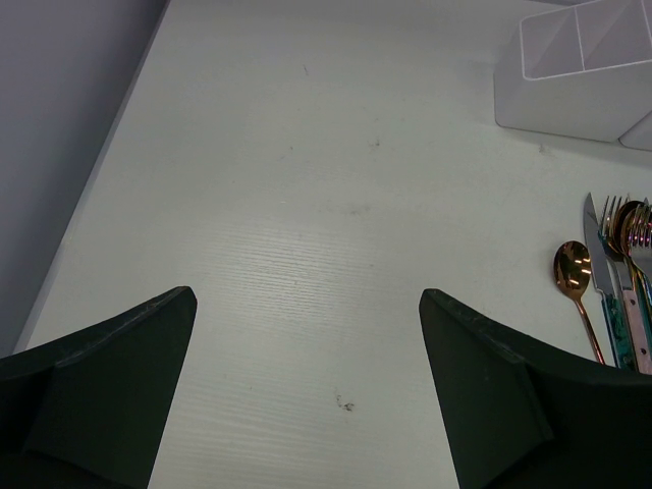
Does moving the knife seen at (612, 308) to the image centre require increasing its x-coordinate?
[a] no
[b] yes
a
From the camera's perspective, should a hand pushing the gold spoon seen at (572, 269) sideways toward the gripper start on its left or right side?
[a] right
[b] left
a
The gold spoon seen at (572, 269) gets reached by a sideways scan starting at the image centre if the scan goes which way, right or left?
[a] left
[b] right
b
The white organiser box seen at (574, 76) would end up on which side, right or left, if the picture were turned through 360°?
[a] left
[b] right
b
